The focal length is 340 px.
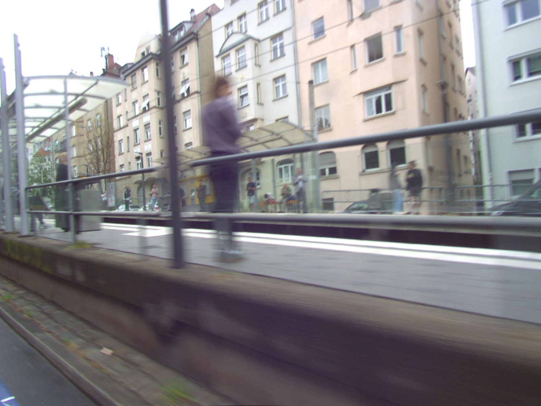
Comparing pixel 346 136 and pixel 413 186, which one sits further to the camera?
pixel 413 186

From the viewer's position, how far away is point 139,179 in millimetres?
39559

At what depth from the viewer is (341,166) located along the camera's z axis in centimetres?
192

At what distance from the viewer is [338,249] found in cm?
1175

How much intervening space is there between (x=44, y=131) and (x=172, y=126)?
8829 millimetres

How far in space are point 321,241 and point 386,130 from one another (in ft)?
7.85

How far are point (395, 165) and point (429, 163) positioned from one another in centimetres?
1192

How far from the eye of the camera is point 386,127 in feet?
5.73

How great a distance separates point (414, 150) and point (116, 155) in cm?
3909

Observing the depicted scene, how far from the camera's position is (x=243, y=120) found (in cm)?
296

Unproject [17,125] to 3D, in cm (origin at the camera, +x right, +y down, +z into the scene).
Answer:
(-474, -141, 600)

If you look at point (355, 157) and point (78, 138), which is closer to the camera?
point (355, 157)

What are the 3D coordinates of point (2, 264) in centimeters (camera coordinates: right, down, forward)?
(-537, 119, 641)

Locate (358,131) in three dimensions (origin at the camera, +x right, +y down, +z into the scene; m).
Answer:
(0.47, -0.37, 1.84)

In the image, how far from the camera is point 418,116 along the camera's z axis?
166 centimetres

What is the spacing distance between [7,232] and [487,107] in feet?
28.7

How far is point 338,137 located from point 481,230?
8.49 metres

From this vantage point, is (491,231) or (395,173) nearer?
(491,231)

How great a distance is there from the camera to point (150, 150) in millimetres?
37826

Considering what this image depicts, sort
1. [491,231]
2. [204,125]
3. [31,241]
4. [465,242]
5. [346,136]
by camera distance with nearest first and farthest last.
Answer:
[346,136] < [204,125] < [31,241] < [491,231] < [465,242]

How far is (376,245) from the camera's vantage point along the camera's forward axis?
11.9 ft

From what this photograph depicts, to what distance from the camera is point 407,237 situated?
412 inches

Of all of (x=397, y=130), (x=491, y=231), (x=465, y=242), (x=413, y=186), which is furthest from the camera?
(x=413, y=186)
